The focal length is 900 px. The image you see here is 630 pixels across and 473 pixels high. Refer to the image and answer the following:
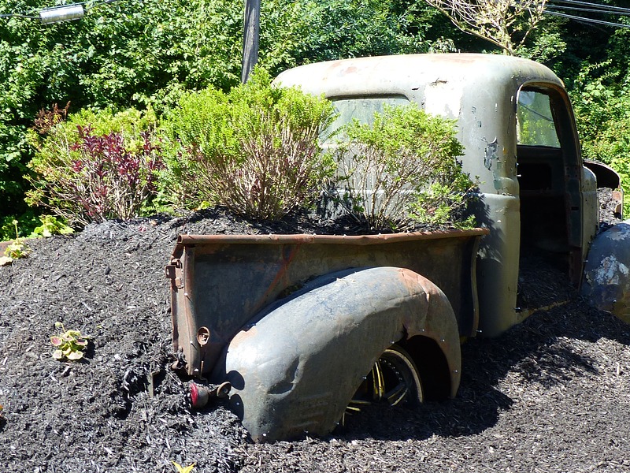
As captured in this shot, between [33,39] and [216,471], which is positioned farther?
[33,39]

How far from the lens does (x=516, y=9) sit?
21017mm

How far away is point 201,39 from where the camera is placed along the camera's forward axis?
12.9m

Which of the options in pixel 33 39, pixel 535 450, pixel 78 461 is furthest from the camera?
pixel 33 39

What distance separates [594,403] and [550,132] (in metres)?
2.17

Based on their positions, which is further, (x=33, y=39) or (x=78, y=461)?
(x=33, y=39)

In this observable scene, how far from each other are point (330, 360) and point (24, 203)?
8923mm

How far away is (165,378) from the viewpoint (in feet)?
13.7

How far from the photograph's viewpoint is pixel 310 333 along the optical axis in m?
4.18

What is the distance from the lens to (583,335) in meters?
6.12

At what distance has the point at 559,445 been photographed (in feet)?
16.1

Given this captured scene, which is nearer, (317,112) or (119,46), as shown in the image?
(317,112)

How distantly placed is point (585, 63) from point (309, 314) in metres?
20.5

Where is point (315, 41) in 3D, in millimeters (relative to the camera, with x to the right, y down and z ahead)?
(11, -3161, 14725)

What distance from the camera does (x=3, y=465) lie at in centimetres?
384

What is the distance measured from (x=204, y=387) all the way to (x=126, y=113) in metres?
2.44

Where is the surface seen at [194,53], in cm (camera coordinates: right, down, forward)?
(-168, -257, 1281)

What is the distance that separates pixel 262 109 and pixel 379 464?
202cm

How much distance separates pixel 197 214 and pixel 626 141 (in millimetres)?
16746

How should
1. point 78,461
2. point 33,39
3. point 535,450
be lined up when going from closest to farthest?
point 78,461, point 535,450, point 33,39

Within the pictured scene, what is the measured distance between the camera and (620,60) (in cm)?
2331

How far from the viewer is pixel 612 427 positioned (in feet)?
17.1

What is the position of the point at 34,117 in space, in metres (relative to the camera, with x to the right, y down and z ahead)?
(-3.68, -1.55, 12.03)
